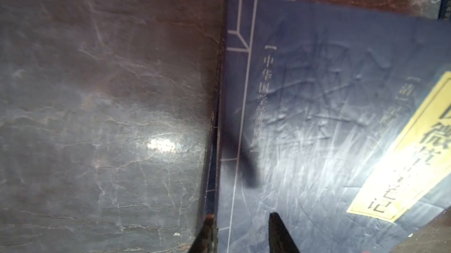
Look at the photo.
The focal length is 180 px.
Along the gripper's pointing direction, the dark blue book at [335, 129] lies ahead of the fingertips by 16 millimeters.
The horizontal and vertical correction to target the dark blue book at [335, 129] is 46 millimeters to the right and 44 millimeters up.
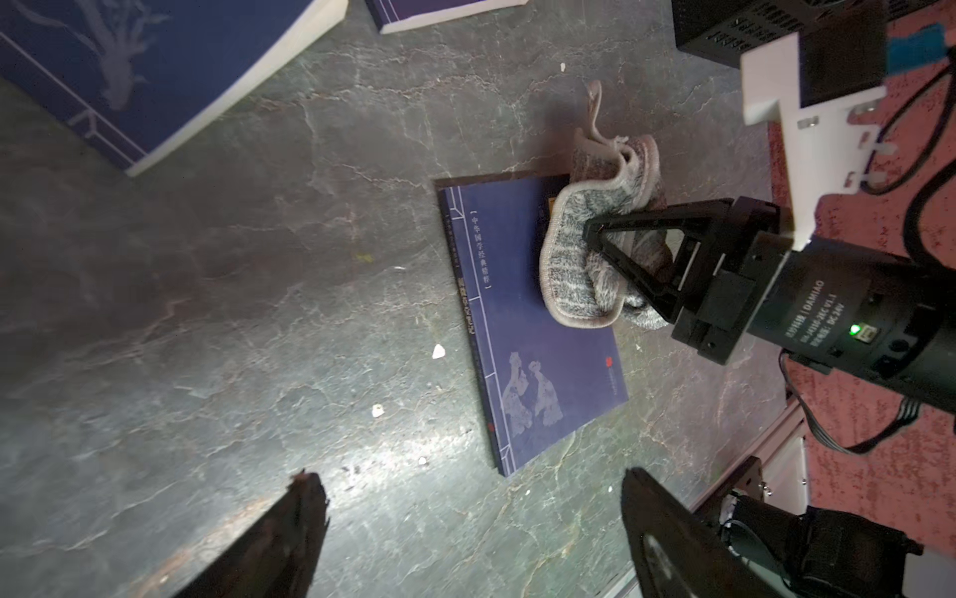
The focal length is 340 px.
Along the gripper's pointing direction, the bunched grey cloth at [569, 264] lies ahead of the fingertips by 155 millimeters.
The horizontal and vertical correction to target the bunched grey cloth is 66 millimeters to the right and 1 millimeter up.
